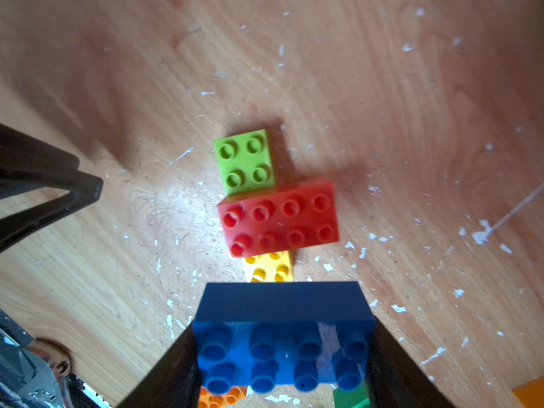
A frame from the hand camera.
1. How far is pixel (304, 150) from me, looking through this camera? Round it. Spell it out.
six inches
2. What's the distance to pixel (26, 363) from the camera position? Round it. Spell it out.
eight inches
3. Work out which of pixel (273, 263) and pixel (109, 375) is closer to the camera.
pixel (273, 263)
4. How far away from the viewer does pixel (183, 73) sit? Round it. Spell it out.
six inches
5. Pixel (521, 18) or pixel (26, 333), which one's closer?
pixel (521, 18)
